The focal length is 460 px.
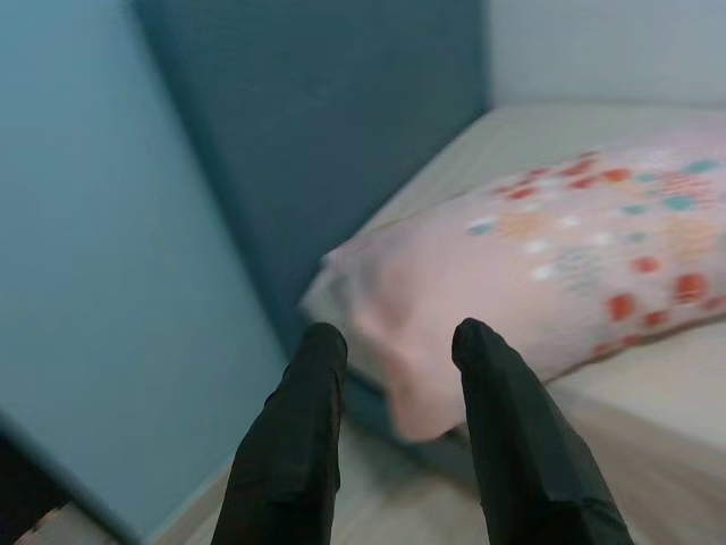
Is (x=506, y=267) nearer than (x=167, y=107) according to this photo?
Yes

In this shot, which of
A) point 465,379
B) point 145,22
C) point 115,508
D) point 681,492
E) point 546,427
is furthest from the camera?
point 115,508

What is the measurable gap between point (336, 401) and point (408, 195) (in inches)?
35.14

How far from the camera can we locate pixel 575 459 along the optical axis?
6.6cm

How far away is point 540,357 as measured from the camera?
0.483 meters

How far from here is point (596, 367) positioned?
1.769 ft

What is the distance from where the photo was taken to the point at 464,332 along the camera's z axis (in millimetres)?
102

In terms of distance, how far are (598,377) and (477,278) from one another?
18.6 centimetres

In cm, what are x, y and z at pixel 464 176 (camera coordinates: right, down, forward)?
(20.3, -19.8, 95.3)

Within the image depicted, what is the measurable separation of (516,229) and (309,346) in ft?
1.587

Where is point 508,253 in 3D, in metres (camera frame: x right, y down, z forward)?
(0.160, -0.021, 0.516)

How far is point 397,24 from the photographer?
86.8 centimetres

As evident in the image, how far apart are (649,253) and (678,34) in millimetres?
692

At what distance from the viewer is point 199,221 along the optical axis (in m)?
0.773

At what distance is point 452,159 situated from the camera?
3.393 feet

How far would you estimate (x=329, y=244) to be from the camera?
0.877 metres

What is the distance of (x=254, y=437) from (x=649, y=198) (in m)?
0.591

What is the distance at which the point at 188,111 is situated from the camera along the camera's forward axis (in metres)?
0.661

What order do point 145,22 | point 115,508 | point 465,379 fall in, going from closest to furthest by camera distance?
point 465,379 < point 145,22 < point 115,508

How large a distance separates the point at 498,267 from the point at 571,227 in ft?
0.324

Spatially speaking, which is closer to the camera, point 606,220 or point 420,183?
point 606,220

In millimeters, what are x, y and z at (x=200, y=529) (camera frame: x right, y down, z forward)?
(-337, 523, 934)

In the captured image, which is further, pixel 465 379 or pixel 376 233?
pixel 376 233
